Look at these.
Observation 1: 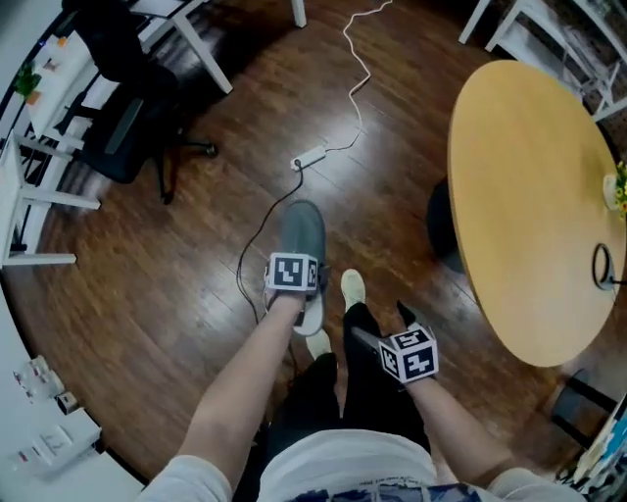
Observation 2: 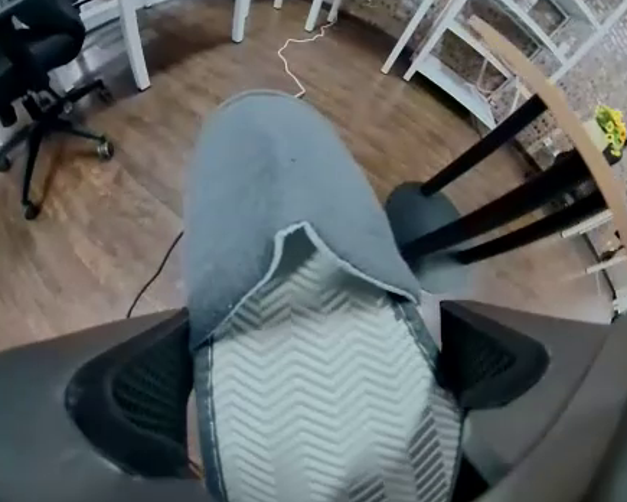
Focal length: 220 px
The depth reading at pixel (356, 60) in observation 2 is 1441 mm.
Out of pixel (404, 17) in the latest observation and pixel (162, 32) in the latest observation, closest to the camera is pixel (162, 32) in the latest observation.
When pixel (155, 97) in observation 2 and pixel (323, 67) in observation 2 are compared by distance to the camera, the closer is pixel (155, 97) in observation 2.
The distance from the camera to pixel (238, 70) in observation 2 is 1040 mm.
